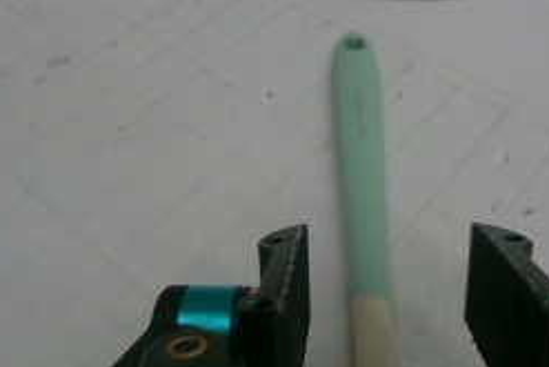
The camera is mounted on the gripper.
<question>How wide do my fingers need to spread to hold the green handle? Reply in plain English.</question>
<answer>For the green handle, the width is 1.3 cm.</answer>
<question>How far does the camera sit from the green handle? Reply in plain English.</question>
<answer>The green handle is at a depth of 16.2 cm.</answer>
